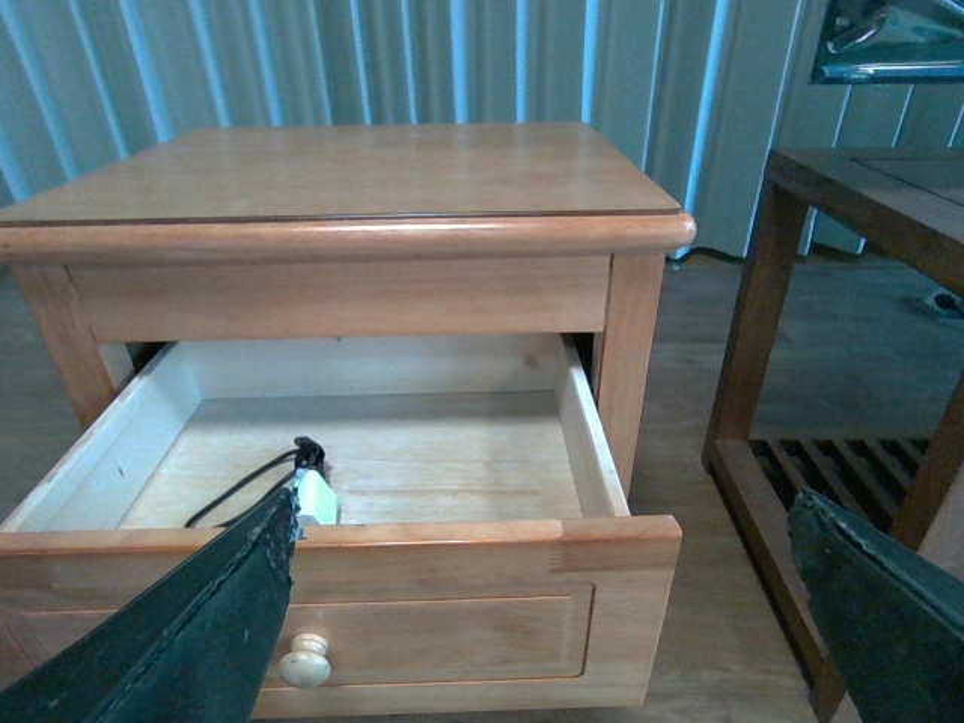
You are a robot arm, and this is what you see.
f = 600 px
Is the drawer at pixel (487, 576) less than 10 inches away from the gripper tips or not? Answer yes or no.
Yes.
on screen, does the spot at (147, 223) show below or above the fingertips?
Above.
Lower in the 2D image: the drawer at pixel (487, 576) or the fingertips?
The drawer at pixel (487, 576).
